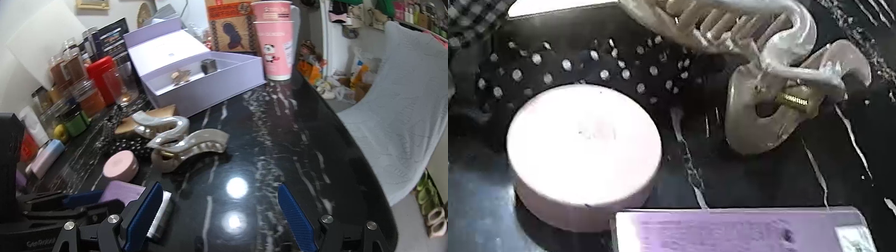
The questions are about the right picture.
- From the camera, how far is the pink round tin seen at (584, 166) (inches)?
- The distance between the lens and the pink round tin seen at (584, 166) is 5.2 in.
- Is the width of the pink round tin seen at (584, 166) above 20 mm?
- Yes.
